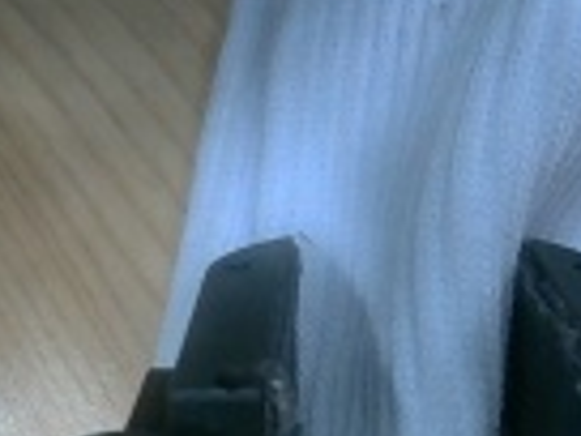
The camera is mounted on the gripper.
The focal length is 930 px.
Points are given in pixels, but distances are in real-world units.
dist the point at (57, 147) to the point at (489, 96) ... 0.066 m.
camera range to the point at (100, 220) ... 0.128 m.
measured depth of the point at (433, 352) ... 0.087 m.
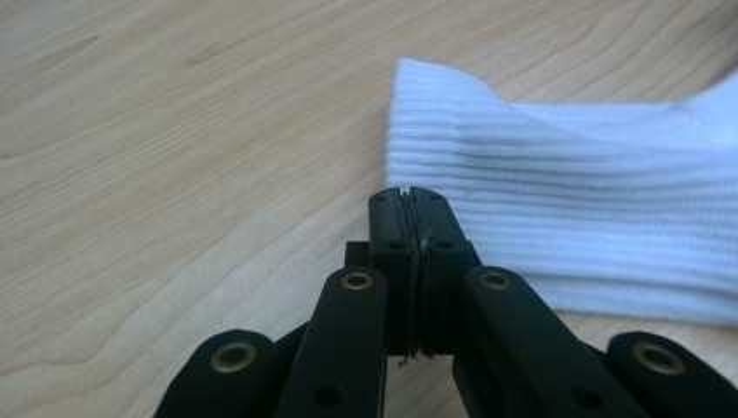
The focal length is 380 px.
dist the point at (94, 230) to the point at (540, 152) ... 0.160 m.
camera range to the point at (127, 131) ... 0.165 m.
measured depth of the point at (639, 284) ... 0.093 m.
